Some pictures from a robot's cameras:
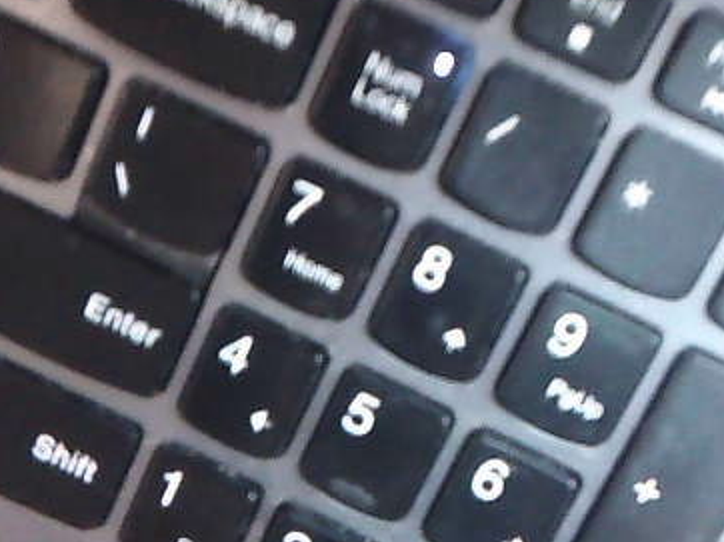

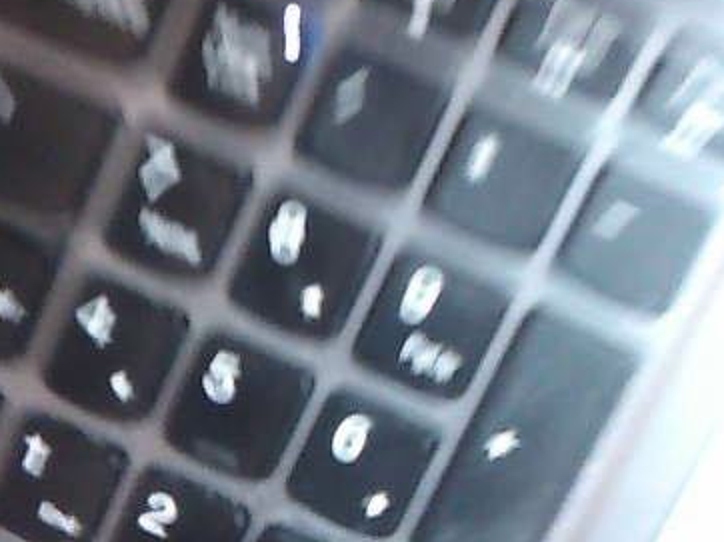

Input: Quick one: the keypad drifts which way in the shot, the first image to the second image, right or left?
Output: left
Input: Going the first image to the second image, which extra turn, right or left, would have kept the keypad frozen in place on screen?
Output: left
